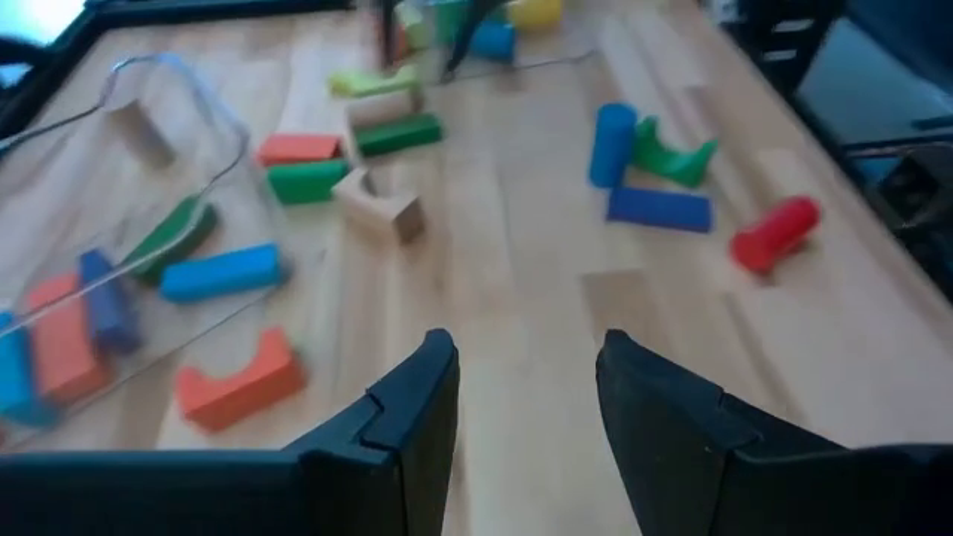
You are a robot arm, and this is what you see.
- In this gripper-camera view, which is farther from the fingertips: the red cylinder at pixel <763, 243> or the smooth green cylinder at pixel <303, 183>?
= smooth green cylinder
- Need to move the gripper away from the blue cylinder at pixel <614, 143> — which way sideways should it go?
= left
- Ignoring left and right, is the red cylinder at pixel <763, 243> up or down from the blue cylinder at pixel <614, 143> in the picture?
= down
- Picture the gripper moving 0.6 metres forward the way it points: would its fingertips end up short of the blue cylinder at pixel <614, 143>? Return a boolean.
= False
